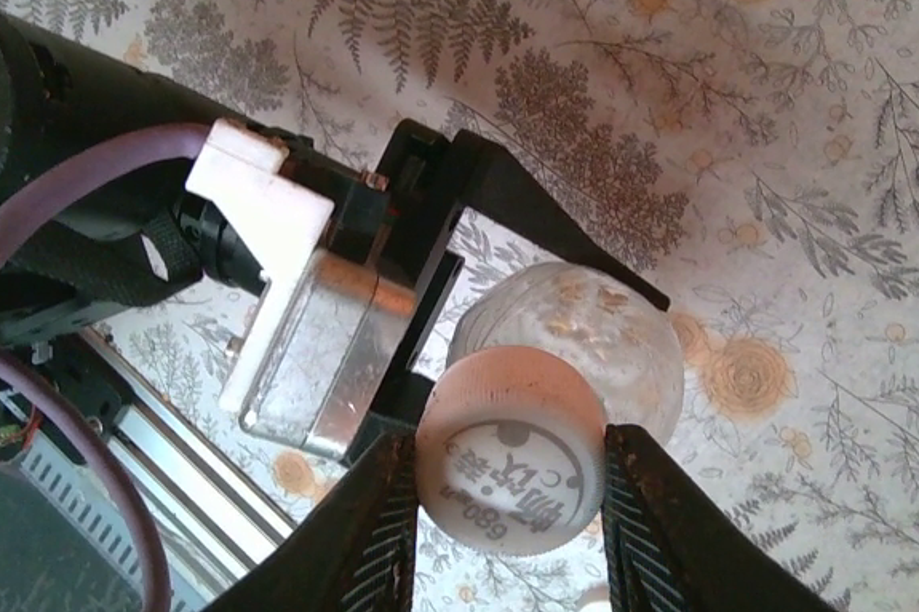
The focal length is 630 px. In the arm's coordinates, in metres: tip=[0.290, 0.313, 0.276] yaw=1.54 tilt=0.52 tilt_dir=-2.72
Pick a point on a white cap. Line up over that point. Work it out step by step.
White cap: pixel (510, 437)
Going straight down, the gripper lands at: (509, 458)
Gap right in the picture: about 0.001 m
Gap up in the picture: about 0.005 m
Picture right, in the arm's axes = (cos(yaw), sin(yaw)) = (cos(1.54), sin(1.54)) = (0.031, 1.000)
Picture up, in the arm's axes = (-sin(yaw), cos(yaw)) = (-1.000, 0.031)
Move = gap right * picture right + gap up * picture up = 0.001 * (0.031, 1.000) + 0.005 * (-1.000, 0.031) = (-0.005, 0.001) m
New position = tip + move = (0.290, 0.313) + (-0.005, 0.001) = (0.285, 0.314) m
Distance to move = sqrt((-0.005)^2 + 0.001^2) = 0.005 m
Lined up before moving (within 0.02 m)? 0.005 < 0.02, so yes
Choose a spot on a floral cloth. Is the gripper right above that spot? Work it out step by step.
Floral cloth: pixel (751, 80)
Going straight down, the gripper lands at: (509, 458)
Gap right in the picture: about 0.071 m
Gap up in the picture: about 0.119 m
Picture right, in the arm's axes = (cos(yaw), sin(yaw)) = (cos(1.54), sin(1.54)) = (0.031, 1.000)
Picture up, in the arm's axes = (-sin(yaw), cos(yaw)) = (-1.000, 0.031)
Move = gap right * picture right + gap up * picture up = 0.071 * (0.031, 1.000) + 0.119 * (-1.000, 0.031) = (-0.117, 0.075) m
New position = tip + move = (0.290, 0.313) + (-0.117, 0.075) = (0.173, 0.388) m
Distance to move = sqrt((-0.117)^2 + 0.075^2) = 0.139 m
Lined up (within 0.02 m)? 0.139 >= 0.02, so no
